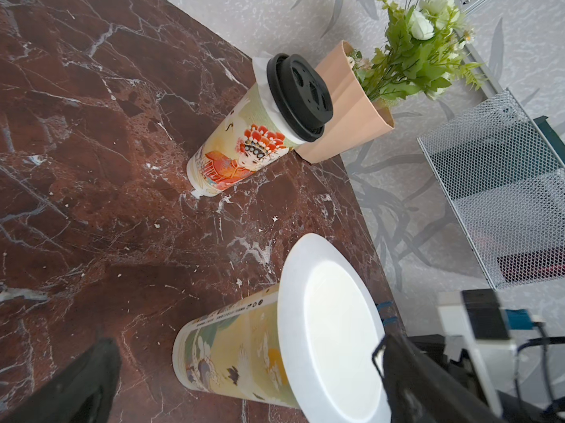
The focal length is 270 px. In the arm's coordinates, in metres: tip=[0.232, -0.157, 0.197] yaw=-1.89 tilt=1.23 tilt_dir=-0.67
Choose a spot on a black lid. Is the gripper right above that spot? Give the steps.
Black lid: at (296, 83)
Where the gripper would land: (80, 378)
Gap right in the image: about 0.058 m
Gap up in the image: about 0.209 m
Image right, in the arm's axes = (cos(yaw), sin(yaw)) = (cos(-1.89), sin(-1.89)) = (-0.314, -0.949)
Image up, in the arm's axes = (-sin(yaw), cos(yaw)) = (0.949, -0.314)
Move = gap right * image right + gap up * image up = 0.058 * (-0.314, -0.949) + 0.209 * (0.949, -0.314) = (0.180, -0.121) m
New position = tip + move = (0.232, -0.157) + (0.180, -0.121) = (0.412, -0.278) m
Distance to move = sqrt(0.180^2 + (-0.121)^2) = 0.217 m
Lined up (within 0.02 m)? 0.217 >= 0.02, so no
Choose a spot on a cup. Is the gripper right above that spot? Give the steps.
Cup: at (278, 118)
Where the gripper would land: (80, 378)
Gap right in the image: about 0.064 m
Gap up in the image: about 0.195 m
Image right, in the arm's axes = (cos(yaw), sin(yaw)) = (cos(-1.89), sin(-1.89)) = (-0.314, -0.949)
Image up, in the arm's axes = (-sin(yaw), cos(yaw)) = (0.949, -0.314)
Move = gap right * image right + gap up * image up = 0.064 * (-0.314, -0.949) + 0.195 * (0.949, -0.314) = (0.165, -0.122) m
New position = tip + move = (0.232, -0.157) + (0.165, -0.122) = (0.397, -0.279) m
Distance to move = sqrt(0.165^2 + (-0.122)^2) = 0.205 m
Lined up (within 0.02 m)? 0.205 >= 0.02, so no
